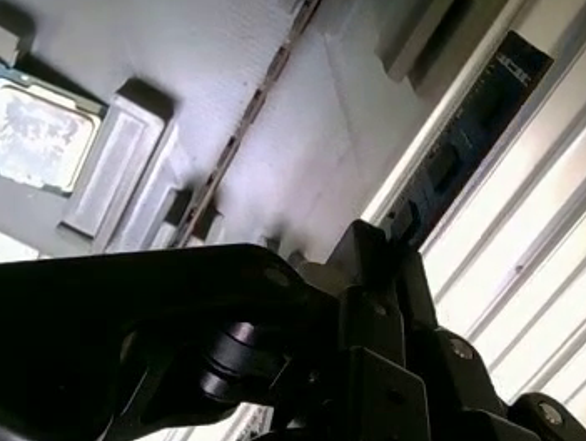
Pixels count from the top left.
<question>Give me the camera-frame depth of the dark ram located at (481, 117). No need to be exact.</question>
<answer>5 inches</answer>
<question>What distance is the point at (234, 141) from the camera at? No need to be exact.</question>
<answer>9 inches</answer>
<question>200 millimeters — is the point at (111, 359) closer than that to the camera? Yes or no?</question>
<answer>yes</answer>
